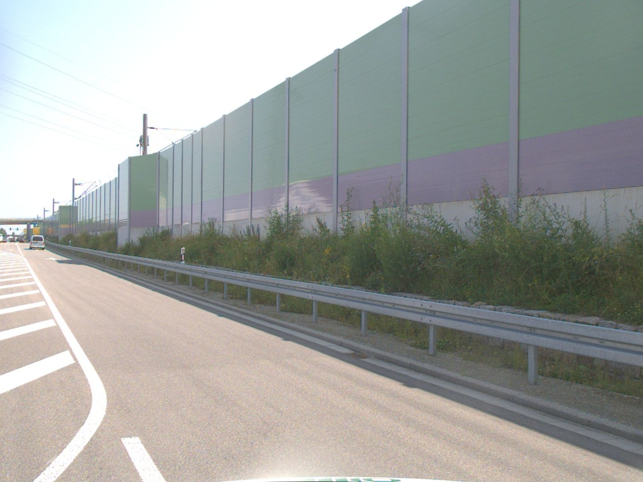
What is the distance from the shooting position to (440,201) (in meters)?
14.4

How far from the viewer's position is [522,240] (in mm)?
10532

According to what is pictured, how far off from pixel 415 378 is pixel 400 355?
51.3 inches

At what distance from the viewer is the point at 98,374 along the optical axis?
749cm

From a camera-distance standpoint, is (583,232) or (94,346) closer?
(94,346)

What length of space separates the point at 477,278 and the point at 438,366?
355 centimetres

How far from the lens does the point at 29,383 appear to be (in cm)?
709

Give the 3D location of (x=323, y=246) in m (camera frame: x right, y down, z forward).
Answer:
(0.04, 0.15, 18.10)

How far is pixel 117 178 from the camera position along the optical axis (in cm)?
5844

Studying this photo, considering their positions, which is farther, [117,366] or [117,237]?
[117,237]

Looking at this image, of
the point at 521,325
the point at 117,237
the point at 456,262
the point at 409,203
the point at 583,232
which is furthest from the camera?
the point at 117,237

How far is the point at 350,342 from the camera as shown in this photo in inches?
409

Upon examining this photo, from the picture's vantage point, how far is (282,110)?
23.0 metres

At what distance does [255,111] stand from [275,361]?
59.4 feet

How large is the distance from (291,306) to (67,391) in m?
8.73

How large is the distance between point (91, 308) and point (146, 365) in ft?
24.5

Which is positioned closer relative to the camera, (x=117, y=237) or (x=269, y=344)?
(x=269, y=344)

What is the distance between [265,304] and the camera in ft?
53.9

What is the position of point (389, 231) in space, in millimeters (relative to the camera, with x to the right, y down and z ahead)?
(1430, -191, 13641)

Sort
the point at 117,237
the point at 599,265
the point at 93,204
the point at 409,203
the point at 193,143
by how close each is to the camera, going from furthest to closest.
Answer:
the point at 93,204 > the point at 117,237 > the point at 193,143 > the point at 409,203 > the point at 599,265

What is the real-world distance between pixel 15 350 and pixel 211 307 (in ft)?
23.3

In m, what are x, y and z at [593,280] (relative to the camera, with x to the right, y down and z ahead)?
(3.93, 0.55, 9.40)

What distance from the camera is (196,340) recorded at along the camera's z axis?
10.3 metres
